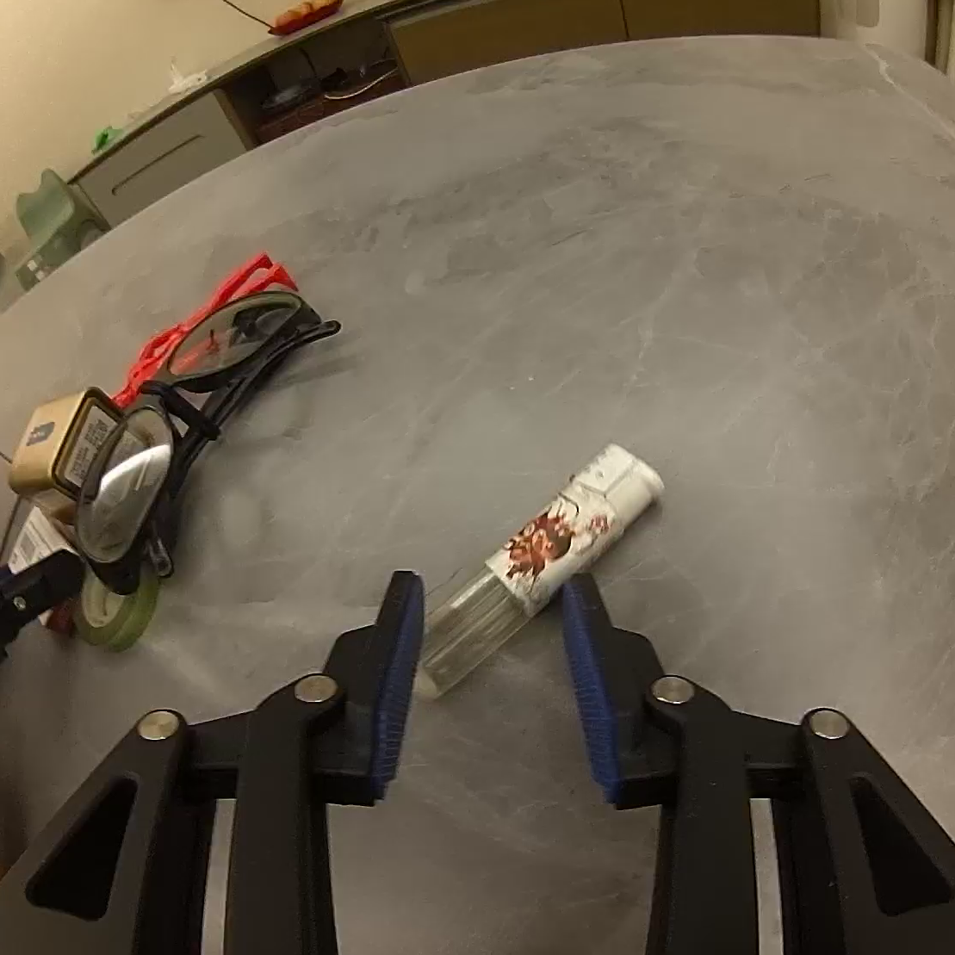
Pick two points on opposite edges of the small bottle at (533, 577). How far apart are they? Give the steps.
True size ~ 1.8 cm
Edge pixels: (504, 543), (551, 598)
Size in pixels = sqrt((551 - 504)**2 + (598 - 543)**2) = 72 px
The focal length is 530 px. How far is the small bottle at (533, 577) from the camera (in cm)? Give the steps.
Distance from the camera = focal length * true size / size in pixels = 530 * 1.8 / 72 = 13.2 cm
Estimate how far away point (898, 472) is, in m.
0.118
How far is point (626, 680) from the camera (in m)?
0.079
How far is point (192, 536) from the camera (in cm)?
17.4
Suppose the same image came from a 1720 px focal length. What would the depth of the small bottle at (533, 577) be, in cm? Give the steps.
Distance from the camera = focal length * true size / size in pixels = 1720 * 1.8 / 72 = 43.0 cm
